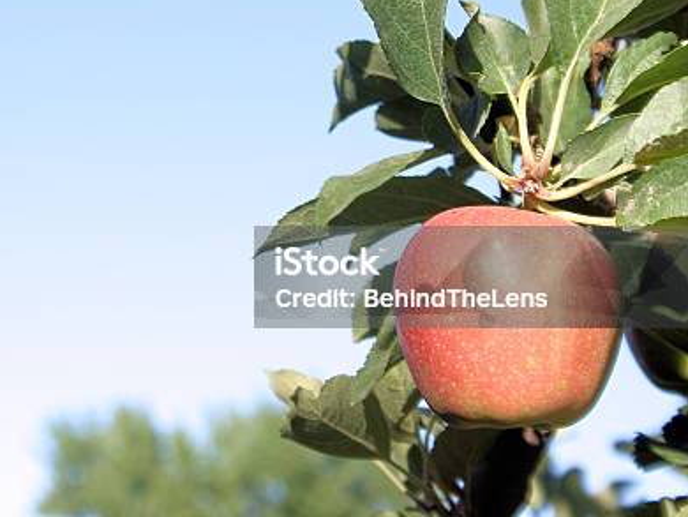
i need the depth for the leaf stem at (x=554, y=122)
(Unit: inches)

27.4in

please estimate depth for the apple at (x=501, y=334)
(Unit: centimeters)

67.7cm

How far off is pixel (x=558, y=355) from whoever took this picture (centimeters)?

67.7cm

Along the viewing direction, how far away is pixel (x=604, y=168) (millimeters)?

668mm

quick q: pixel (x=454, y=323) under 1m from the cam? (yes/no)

yes

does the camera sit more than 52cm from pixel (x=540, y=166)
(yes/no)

yes

